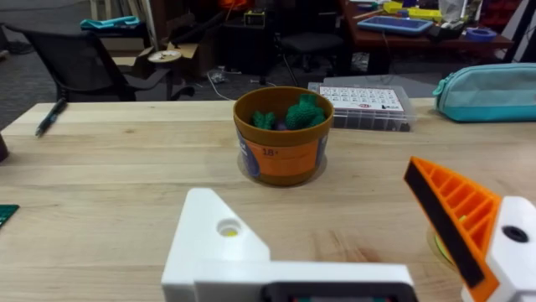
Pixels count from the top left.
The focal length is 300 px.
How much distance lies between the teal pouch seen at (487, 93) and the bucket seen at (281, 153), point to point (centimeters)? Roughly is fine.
44 centimeters
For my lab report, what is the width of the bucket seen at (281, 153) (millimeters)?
118 millimeters
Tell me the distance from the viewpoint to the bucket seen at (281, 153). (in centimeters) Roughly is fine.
39 centimeters
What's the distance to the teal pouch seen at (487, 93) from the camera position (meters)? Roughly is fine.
0.56 meters
